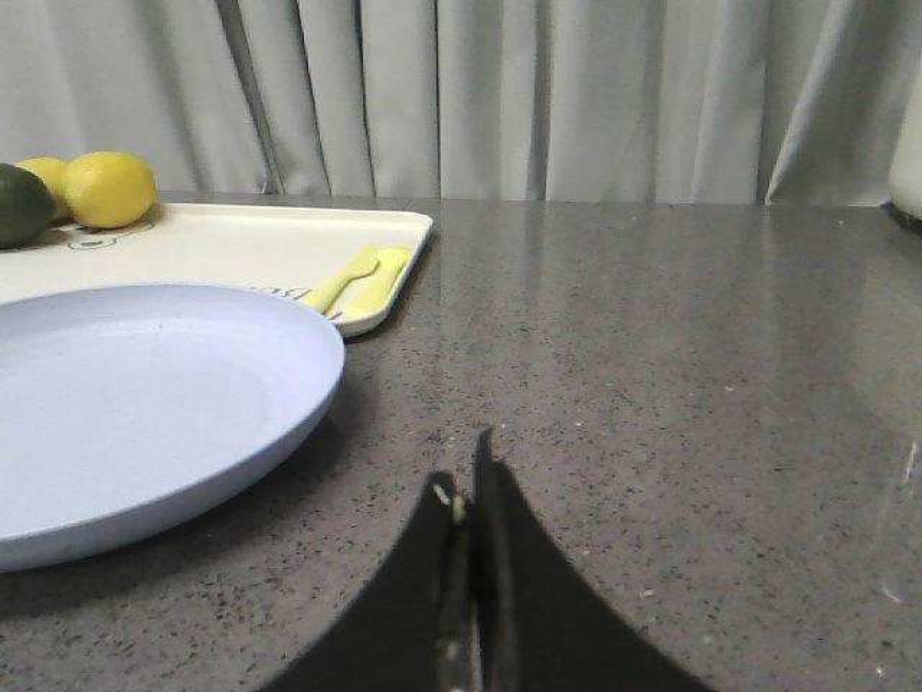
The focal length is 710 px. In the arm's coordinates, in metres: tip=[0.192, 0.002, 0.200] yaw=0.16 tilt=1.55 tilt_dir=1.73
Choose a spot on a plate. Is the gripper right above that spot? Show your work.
Plate: at (154, 397)
Spot straight below the gripper: below the image
Offset right in the image ≈ -0.151 m
Offset up in the image ≈ 0.209 m
Image right, in the arm's axes = (cos(yaw), sin(yaw)) = (cos(0.16), sin(0.16)) = (0.987, 0.159)
Image up, in the arm's axes = (-sin(yaw), cos(yaw)) = (-0.159, 0.987)
Move = offset right × image right + offset up × image up = -0.151 × (0.987, 0.159) + 0.209 × (-0.159, 0.987) = (-0.182, 0.182) m
New position = tip + move = (0.192, 0.002) + (-0.182, 0.182) = (0.010, 0.184) m
Length of the move = √((-0.182)² + 0.182²) = 0.257 m
Lined up (within 0.02 m)? 0.257 ≥ 0.02, so no
